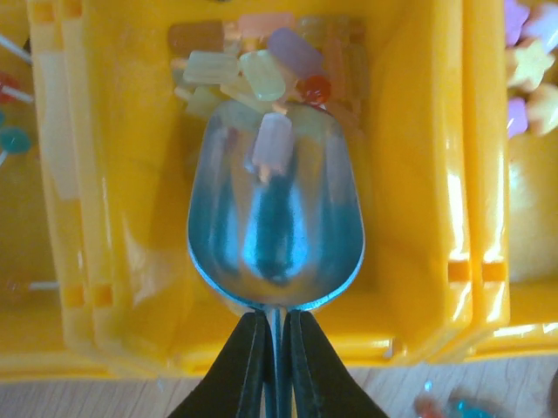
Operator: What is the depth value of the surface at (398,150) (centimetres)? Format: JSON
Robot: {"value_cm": 14}
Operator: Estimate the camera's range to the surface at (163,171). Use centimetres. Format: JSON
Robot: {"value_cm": 15}
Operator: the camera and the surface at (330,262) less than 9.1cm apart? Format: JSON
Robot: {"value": false}
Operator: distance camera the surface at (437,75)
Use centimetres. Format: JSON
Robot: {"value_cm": 10}
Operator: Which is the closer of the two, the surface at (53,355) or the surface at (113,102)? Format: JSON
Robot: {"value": "surface at (113,102)"}
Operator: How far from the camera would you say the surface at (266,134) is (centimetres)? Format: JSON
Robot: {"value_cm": 15}
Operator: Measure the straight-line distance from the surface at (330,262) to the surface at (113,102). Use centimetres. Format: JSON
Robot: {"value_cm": 9}
